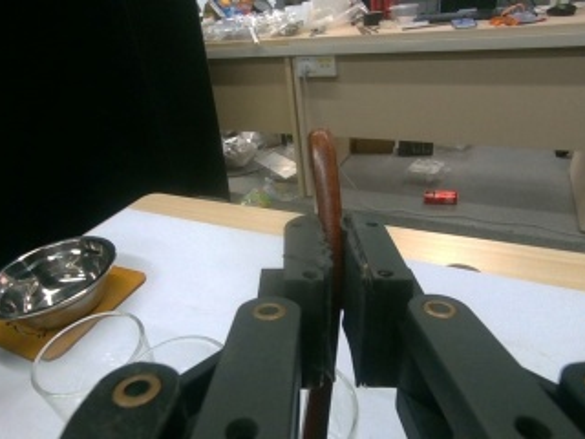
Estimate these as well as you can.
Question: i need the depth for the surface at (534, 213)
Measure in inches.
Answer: 66.2 in

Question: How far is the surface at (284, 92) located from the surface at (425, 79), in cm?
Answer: 60.8 cm

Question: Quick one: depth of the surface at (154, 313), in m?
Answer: 0.417 m

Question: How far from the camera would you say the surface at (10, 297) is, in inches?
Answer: 16.7 in

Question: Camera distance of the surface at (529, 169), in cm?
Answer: 201.4 cm

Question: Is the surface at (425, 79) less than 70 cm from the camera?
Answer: no

